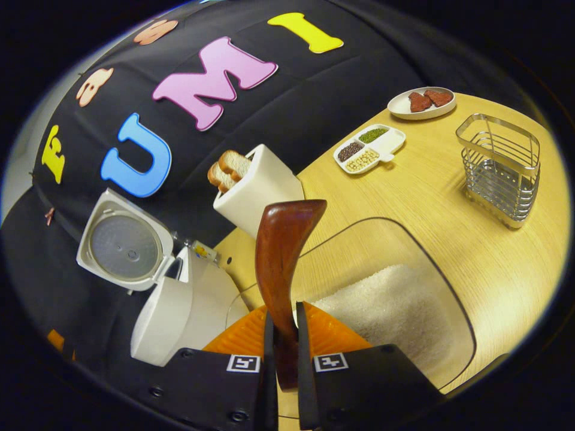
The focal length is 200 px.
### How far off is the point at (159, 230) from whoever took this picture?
around 37.5 centimeters

